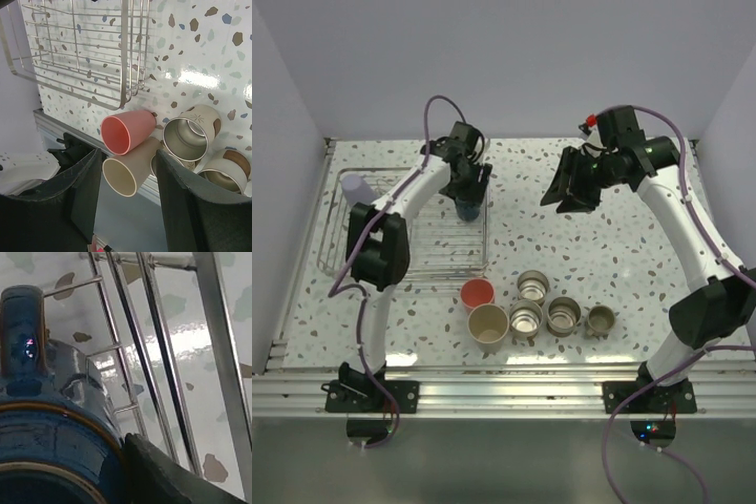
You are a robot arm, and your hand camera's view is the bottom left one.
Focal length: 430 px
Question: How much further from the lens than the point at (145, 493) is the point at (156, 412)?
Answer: 4.4 inches

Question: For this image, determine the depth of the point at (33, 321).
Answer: 5.1 inches

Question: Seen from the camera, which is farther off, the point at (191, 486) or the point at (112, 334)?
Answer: the point at (112, 334)

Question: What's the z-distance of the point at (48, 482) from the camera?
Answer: 4.2 inches

